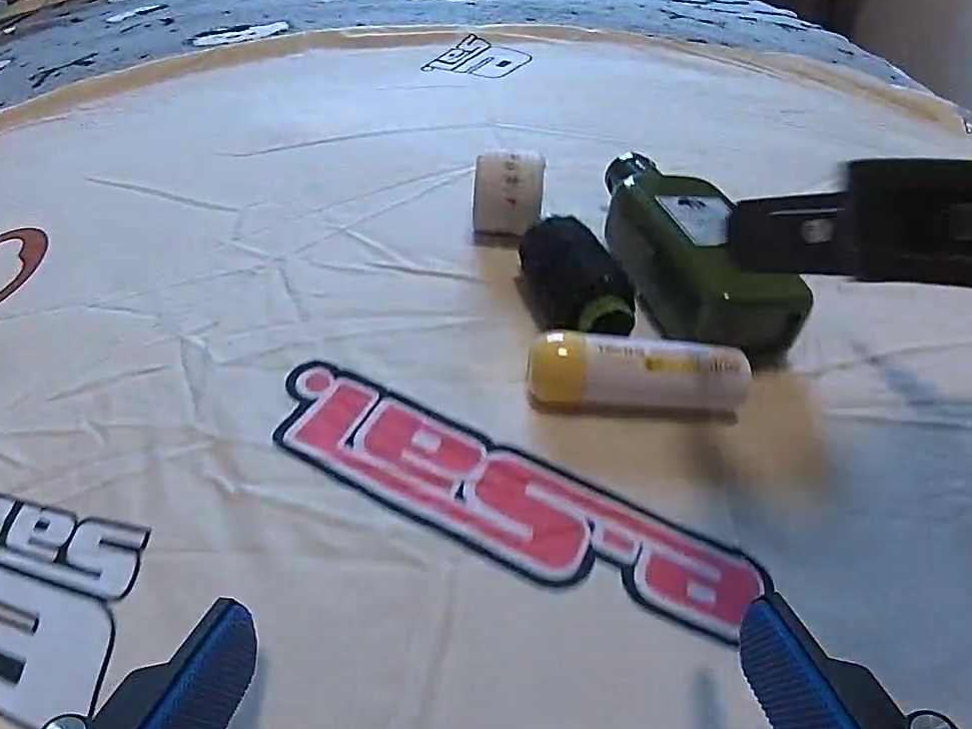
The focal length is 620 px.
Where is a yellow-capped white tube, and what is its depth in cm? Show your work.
Location: (637, 374)
Opposite edges: (637, 414), (640, 338)
Size in the image = √((640 − 637)² + (414 − 338)²) = 76 px
True size ≈ 2.2 cm
Distance = focal length × true size / size in the image = 620 × 2.2 / 76 = 17.9 cm
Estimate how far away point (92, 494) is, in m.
0.14
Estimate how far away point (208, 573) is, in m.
0.13
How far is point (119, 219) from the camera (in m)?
0.24
